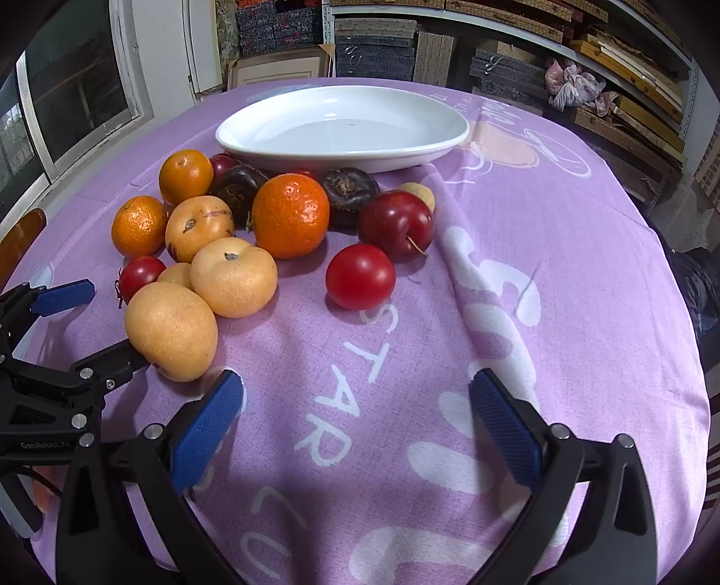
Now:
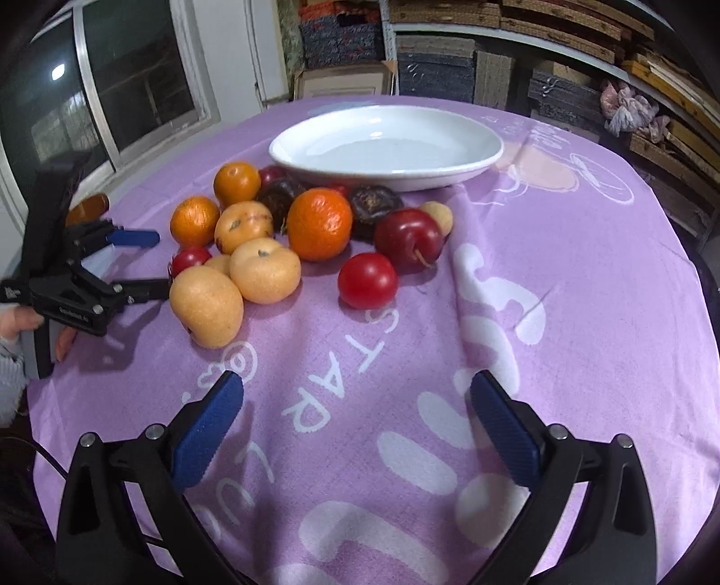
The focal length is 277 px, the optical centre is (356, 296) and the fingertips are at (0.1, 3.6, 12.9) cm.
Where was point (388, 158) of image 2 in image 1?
[352, 138]
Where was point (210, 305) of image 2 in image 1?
[180, 333]
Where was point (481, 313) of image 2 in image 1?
[485, 300]
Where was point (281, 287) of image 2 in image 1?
[260, 295]
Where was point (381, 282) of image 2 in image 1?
[379, 277]
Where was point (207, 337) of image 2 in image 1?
[181, 370]
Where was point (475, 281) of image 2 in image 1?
[472, 267]
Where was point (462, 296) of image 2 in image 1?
[461, 284]
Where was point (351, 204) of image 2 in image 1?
[325, 189]
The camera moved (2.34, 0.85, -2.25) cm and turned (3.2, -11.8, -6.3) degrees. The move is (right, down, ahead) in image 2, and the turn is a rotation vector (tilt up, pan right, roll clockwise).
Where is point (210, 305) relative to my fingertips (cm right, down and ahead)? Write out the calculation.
Match in image 1: (180, 333)
Lens distortion: too large to triangulate
Estimated depth ≈ 12.9 cm
Right of the camera ≈ -7.6 cm
Down from the camera ≈ 0.5 cm
Offset = (right, down, depth) − fingertips = (-7.6, 0.5, 12.9) − (0.1, 3.6, 12.9) = (-7.7, -3.1, 0.0) cm
Between the fingers? no
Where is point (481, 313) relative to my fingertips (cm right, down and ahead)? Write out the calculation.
Match in image 1: (485, 300)
Lens distortion: small
Corrected for the turn = (485, 300) rotated by (-3.2, 11.8, 6.3) degrees = (561, 337)
Parallax in x = 561 − 481 = 80 px
Pixels from centre = 561 − 356 = 205 px
Depth = (focal length × move right − pixels from centre × move ahead) ÷ parallax = (277 × 2.34 − 205 × (-2.25)) ÷ 80 = (648.18 − (-461.25)) ÷ 80 = 1109.43 ÷ 80 = 13.9 cm
Right of the camera ≈ 6.8 cm
Down from the camera ≈ 0.9 cm
Offset = (right, down, depth) − fingertips = (6.8, 0.9, 13.9) − (0.1, 3.6, 12.9) = (6.7, -2.7, 1.0) cm
Between the fingers? no
